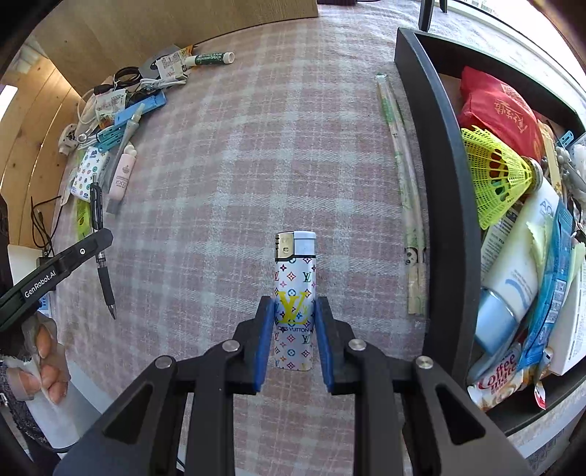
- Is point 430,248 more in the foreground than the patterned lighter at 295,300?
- Nope
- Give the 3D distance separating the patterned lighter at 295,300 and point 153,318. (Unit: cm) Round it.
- My estimate is 18 centimetres.
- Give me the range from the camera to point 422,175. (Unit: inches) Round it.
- 6 inches.
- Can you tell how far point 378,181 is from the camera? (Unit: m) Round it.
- I'd say 0.17 metres.
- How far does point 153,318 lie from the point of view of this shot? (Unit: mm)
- Somewhere near 196 millimetres.
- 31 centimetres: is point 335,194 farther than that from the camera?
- Nope
